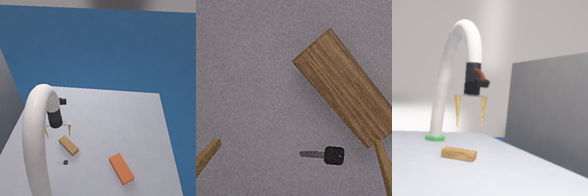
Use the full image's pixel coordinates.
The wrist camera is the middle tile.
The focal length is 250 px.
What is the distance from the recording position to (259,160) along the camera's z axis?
310 millimetres

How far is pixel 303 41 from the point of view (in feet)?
0.827

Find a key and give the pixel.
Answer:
[328, 155]

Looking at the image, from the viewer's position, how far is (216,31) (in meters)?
0.266

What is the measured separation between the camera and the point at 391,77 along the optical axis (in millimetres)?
246

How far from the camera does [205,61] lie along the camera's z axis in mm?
279

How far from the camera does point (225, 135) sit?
306 millimetres

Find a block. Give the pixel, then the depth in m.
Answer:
(347,88), 0.227 m

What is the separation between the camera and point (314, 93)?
0.268 meters
